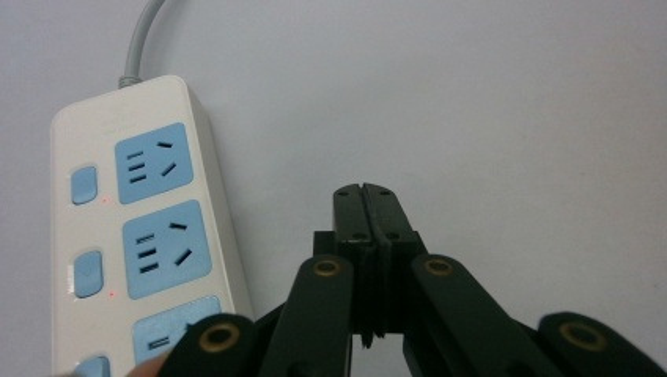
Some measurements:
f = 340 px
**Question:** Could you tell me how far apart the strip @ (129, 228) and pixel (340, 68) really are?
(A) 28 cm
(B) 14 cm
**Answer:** (B)

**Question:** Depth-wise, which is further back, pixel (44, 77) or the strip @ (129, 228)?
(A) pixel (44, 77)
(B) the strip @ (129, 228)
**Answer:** (A)

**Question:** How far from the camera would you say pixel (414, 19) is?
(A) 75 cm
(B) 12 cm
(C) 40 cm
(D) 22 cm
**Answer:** (D)

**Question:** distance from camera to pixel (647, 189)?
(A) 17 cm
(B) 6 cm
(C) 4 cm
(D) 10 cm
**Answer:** (A)

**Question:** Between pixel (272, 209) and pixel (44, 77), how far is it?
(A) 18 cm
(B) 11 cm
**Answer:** (A)

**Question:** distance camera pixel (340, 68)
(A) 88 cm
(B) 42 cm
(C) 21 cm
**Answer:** (C)

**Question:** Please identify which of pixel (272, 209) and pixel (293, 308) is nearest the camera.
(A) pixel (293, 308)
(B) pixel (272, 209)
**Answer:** (A)

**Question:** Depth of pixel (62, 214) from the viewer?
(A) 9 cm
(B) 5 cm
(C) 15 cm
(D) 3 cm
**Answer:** (C)

